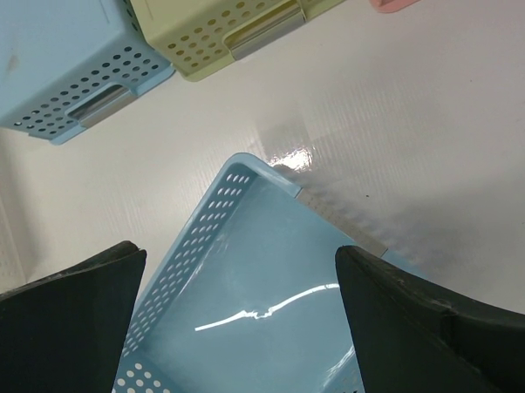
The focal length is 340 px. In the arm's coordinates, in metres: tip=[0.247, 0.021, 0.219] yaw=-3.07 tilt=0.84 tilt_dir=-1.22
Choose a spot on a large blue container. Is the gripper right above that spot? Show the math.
Large blue container: at (239, 335)
Going straight down, the gripper lands at: (302, 210)
Offset right in the picture ≈ -0.067 m
Offset up in the picture ≈ -0.143 m
Picture right, in the arm's axes = (cos(yaw), sin(yaw)) = (cos(-3.07), sin(-3.07)) = (-0.997, -0.072)
Picture up, in the arm's axes = (-sin(yaw), cos(yaw)) = (0.072, -0.997)
Move = offset right × picture right + offset up × picture up = -0.067 × (-0.997, -0.072) + (-0.143) × (0.072, -0.997) = (0.057, 0.147) m
Goal = tip + move = (0.247, 0.021) + (0.057, 0.147) = (0.304, 0.168) m
Distance to move = √(0.057² + 0.147²) = 0.158 m
Lined up (within 0.02 m)? 0.158 ≥ 0.02, so no
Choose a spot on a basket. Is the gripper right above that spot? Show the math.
Basket: at (57, 65)
Going straight down, the gripper lands at: (302, 210)
Offset right in the picture ≈ -0.231 m
Offset up in the picture ≈ 0.143 m
Picture right, in the arm's axes = (cos(yaw), sin(yaw)) = (cos(-3.07), sin(-3.07)) = (-0.997, -0.072)
Picture up, in the arm's axes = (-sin(yaw), cos(yaw)) = (0.072, -0.997)
Move = offset right × picture right + offset up × picture up = -0.231 × (-0.997, -0.072) + 0.143 × (0.072, -0.997) = (0.241, -0.126) m
Goal = tip + move = (0.247, 0.021) + (0.241, -0.126) = (0.488, -0.105) m
Distance to move = √(0.241² + (-0.126)²) = 0.272 m
Lined up (within 0.02 m)? 0.272 ≥ 0.02, so no
